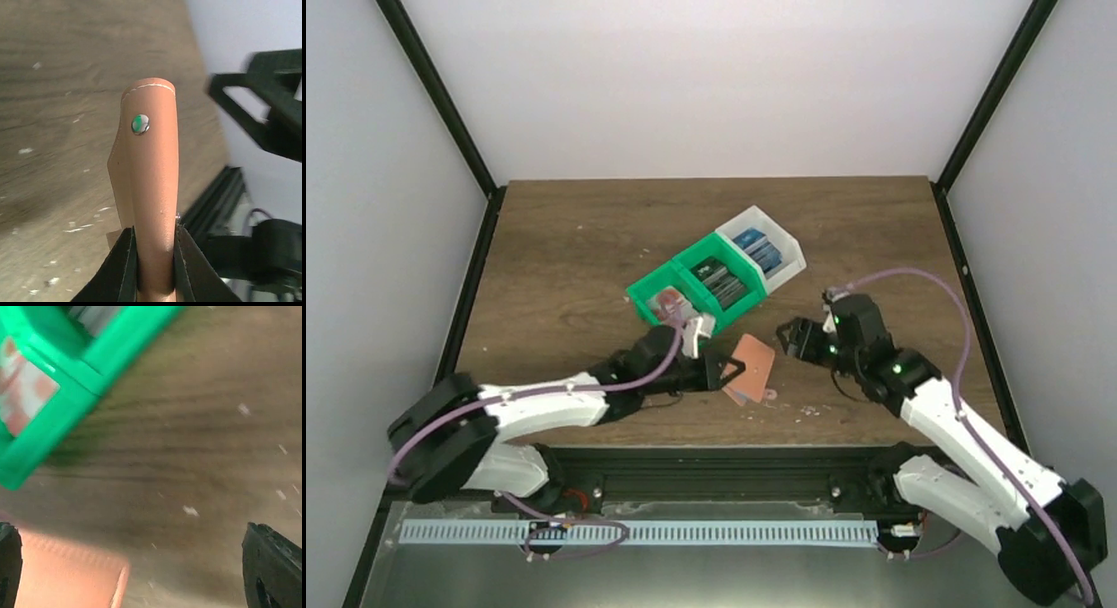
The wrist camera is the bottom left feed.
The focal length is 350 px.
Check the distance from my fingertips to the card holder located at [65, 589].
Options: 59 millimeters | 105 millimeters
105 millimeters
